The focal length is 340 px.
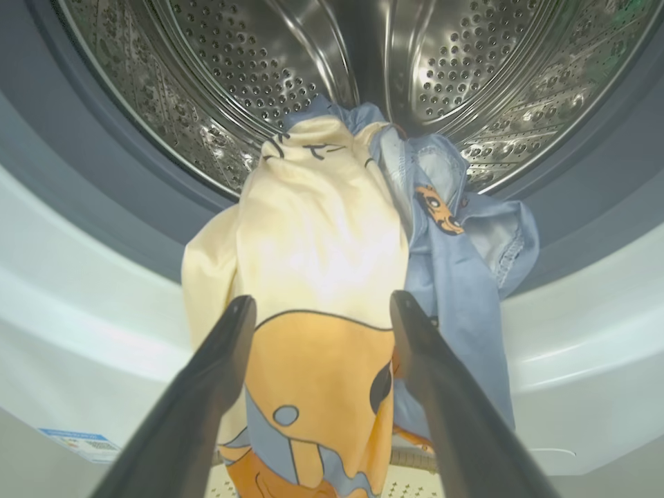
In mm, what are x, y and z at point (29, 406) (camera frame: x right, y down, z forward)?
(-210, 109, 231)

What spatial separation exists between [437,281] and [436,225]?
2.4 cm

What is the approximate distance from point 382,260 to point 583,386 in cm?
15.0

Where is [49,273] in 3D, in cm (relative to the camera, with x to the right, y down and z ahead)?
(-13.1, 1.2, 15.6)

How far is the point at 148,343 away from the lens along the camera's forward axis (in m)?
0.192

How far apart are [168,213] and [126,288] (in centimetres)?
4.4

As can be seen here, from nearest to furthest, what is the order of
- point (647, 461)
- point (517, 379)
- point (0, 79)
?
point (0, 79), point (517, 379), point (647, 461)

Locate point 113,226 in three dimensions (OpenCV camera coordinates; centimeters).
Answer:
(-9.9, -1.0, 15.4)

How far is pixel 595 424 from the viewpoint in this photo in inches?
8.40

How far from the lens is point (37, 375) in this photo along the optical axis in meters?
0.197

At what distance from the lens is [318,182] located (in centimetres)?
14.5

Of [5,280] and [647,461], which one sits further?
[647,461]

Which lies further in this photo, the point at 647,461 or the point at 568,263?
the point at 647,461

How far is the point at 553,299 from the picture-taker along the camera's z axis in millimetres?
158

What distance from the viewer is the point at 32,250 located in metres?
0.147

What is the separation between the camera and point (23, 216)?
5.37 inches

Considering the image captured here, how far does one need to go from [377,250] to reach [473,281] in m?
0.049

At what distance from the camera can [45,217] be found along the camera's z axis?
5.46 inches

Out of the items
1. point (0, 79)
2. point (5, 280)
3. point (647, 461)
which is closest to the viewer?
point (0, 79)

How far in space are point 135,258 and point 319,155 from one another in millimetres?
97

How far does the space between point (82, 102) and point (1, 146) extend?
50 mm

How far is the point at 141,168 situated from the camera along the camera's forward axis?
0.183 m

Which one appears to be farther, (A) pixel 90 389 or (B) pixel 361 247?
(A) pixel 90 389
